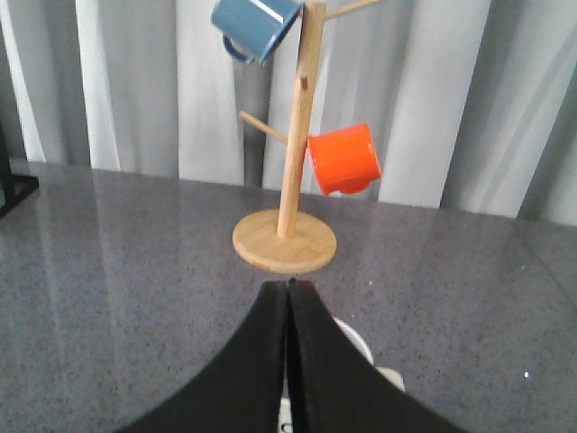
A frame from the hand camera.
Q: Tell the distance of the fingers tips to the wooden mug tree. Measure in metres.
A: 0.429
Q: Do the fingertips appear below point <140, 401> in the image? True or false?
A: false
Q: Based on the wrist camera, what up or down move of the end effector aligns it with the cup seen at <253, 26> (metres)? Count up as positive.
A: +0.082
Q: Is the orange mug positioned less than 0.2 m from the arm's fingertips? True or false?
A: false
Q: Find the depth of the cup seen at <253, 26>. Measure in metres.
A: 0.415
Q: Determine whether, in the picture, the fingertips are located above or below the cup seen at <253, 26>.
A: below
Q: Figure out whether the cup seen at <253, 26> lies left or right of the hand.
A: left
